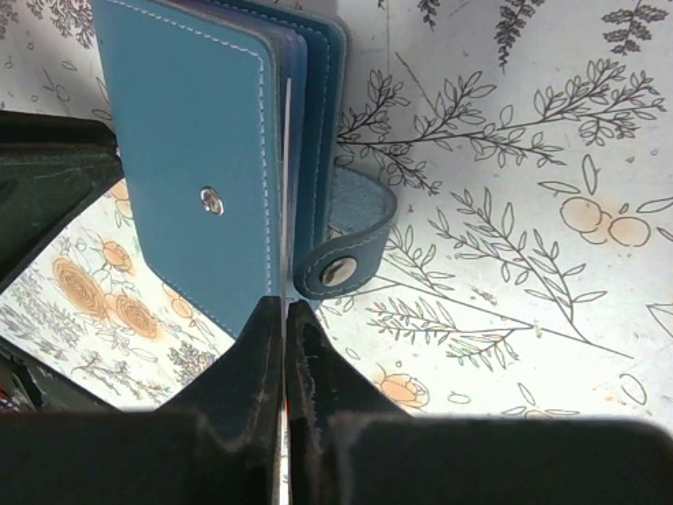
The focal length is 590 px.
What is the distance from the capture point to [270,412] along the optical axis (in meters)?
0.08

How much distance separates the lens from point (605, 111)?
125 millimetres

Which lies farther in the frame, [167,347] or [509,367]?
[167,347]

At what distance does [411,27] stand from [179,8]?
0.05 m

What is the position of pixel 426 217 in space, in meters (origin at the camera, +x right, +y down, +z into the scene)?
(0.024, -0.010, 0.163)

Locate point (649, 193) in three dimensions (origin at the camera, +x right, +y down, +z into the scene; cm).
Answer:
(6.6, -1.3, 13.0)

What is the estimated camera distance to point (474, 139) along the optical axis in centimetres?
14.3

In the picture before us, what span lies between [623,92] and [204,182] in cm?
10.0

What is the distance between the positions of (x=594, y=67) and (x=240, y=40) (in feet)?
0.23

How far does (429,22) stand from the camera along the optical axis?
0.429 ft

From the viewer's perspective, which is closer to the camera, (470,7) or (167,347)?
(470,7)

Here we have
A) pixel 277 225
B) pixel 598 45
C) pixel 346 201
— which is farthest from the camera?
pixel 346 201

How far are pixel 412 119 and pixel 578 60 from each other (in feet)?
0.13

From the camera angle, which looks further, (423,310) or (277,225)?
(423,310)

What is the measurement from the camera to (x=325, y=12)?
0.462ft

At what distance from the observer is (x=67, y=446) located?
3.2cm

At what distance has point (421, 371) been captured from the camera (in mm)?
203

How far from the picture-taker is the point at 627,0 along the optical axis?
0.11 m

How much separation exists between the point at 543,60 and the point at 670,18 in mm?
23

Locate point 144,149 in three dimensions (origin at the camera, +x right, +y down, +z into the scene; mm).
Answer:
(-57, -30, 169)

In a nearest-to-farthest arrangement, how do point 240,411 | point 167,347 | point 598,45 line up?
point 240,411 < point 598,45 < point 167,347

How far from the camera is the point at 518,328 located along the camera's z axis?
17.0 cm

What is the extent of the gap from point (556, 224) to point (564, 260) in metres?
0.01
